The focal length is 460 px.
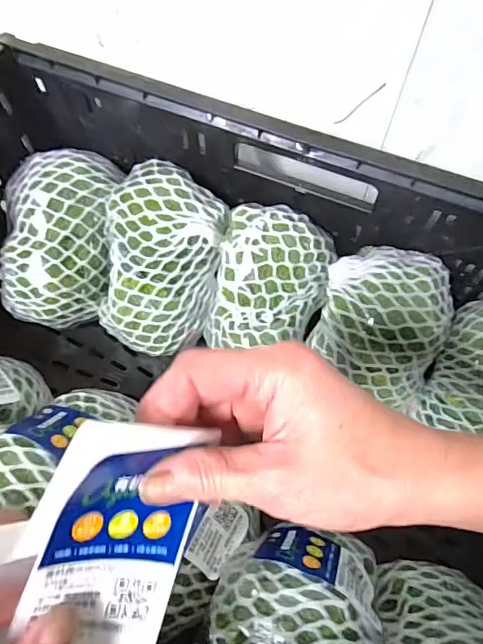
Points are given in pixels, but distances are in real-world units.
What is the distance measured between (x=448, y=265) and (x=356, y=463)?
11.63 inches

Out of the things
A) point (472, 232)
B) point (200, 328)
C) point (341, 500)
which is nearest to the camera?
point (341, 500)

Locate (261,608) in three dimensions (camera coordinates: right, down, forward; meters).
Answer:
(0.013, 0.180, 0.288)

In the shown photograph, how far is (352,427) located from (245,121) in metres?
0.285

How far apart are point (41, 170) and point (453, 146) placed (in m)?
0.372

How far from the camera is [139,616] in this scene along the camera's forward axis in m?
0.204

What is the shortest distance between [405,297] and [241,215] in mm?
158

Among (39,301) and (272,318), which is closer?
(272,318)

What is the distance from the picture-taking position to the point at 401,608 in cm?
33.4

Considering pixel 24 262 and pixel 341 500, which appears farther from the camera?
pixel 24 262

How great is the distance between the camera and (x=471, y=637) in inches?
11.22

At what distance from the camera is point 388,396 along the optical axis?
1.347 feet

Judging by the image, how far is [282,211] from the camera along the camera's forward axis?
41.5 cm

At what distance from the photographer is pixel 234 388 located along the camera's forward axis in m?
0.182

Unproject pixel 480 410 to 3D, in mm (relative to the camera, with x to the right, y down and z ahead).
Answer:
(194, 72, 373)

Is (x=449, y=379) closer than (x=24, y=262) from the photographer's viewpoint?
Yes

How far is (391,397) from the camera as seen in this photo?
0.412 m

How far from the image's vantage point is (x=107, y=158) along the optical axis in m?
0.478

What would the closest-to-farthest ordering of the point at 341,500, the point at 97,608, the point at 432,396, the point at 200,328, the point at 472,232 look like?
the point at 341,500, the point at 97,608, the point at 472,232, the point at 432,396, the point at 200,328

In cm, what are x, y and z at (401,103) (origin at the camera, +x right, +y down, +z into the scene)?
(13.2, -18.1, 37.8)

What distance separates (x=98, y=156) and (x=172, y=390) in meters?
0.358

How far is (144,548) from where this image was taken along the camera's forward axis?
0.203 metres

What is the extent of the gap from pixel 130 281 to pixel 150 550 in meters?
0.277
